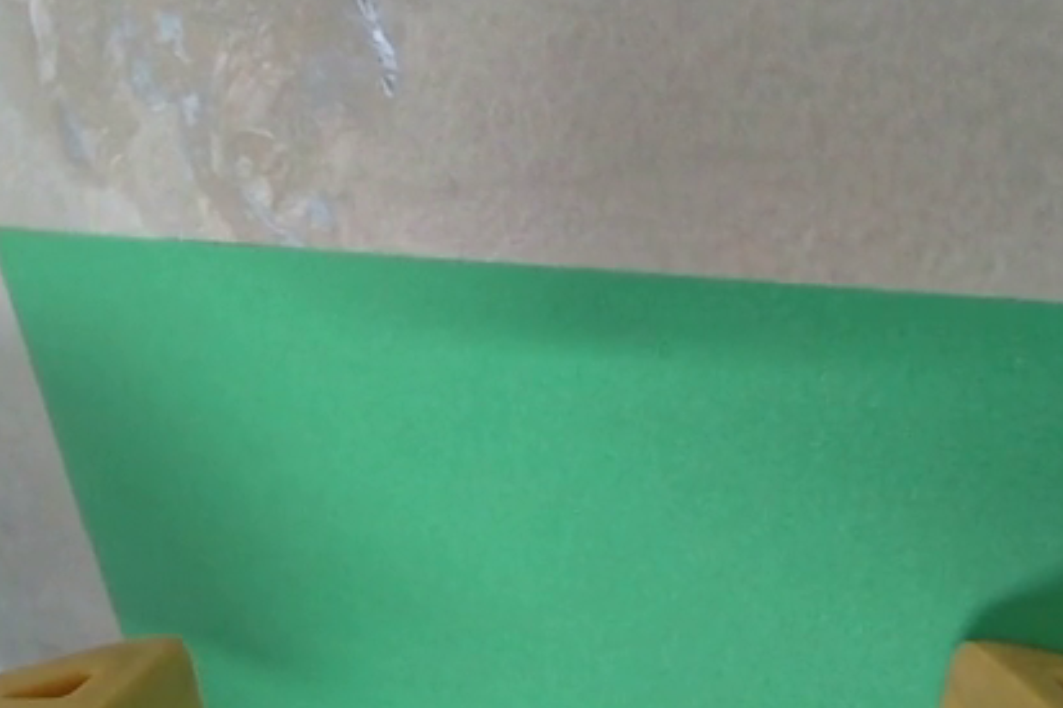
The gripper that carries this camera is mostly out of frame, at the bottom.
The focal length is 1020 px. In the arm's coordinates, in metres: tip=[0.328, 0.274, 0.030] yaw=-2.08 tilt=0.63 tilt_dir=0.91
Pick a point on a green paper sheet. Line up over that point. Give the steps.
Green paper sheet: at (570, 583)
Spot straight below the gripper: (681, 581)
Offset right in the image: about -0.015 m
Offset up in the image: about -0.006 m
Image right, in the arm's axes = (cos(yaw), sin(yaw)) = (cos(-2.08), sin(-2.08)) = (-0.487, -0.873)
Image up, in the arm's axes = (-sin(yaw), cos(yaw)) = (0.873, -0.487)
Move = offset right * image right + offset up * image up = -0.015 * (-0.487, -0.873) + (-0.006) * (0.873, -0.487) = (0.002, 0.016) m
New position = tip + move = (0.328, 0.274) + (0.002, 0.016) = (0.330, 0.290) m
Length of the move = sqrt(0.002^2 + 0.016^2) = 0.016 m
Lined up to begin with (within 0.02 m)? 0.016 < 0.02, so yes
